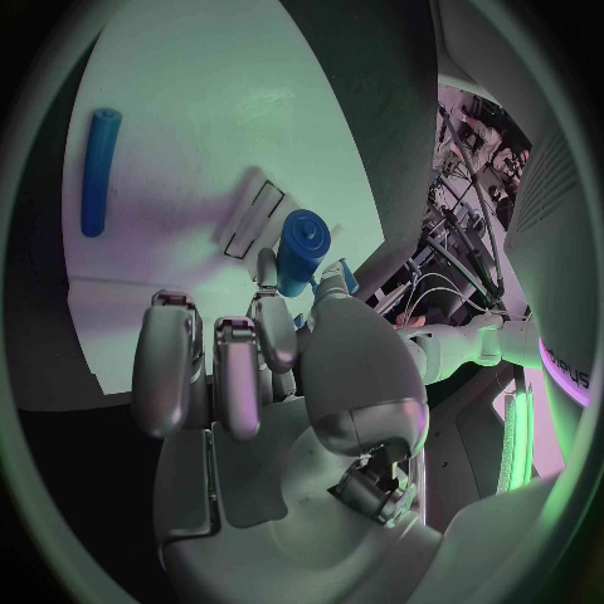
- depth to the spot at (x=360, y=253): 28.3 cm.
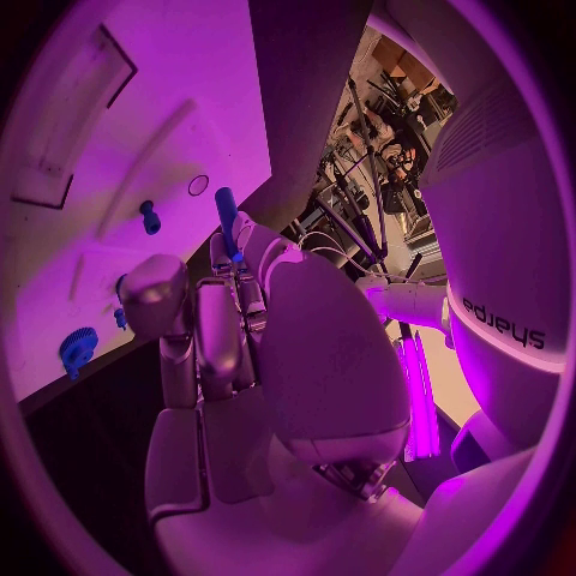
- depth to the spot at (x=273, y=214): 39.7 cm.
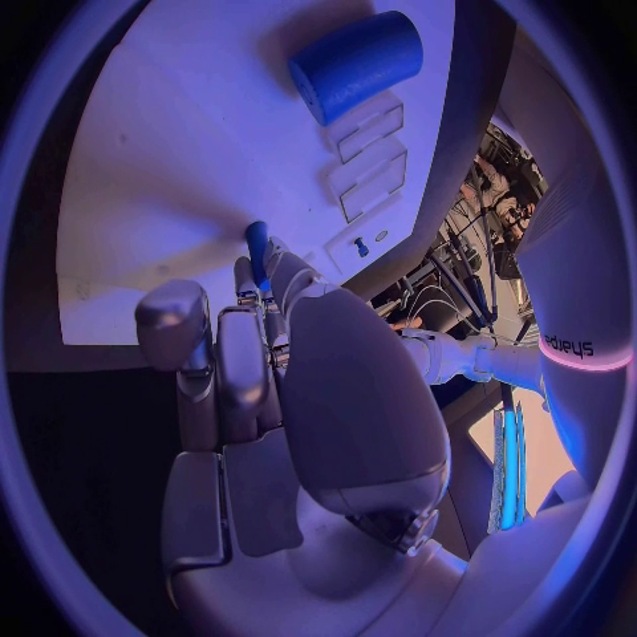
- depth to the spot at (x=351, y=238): 21.6 cm.
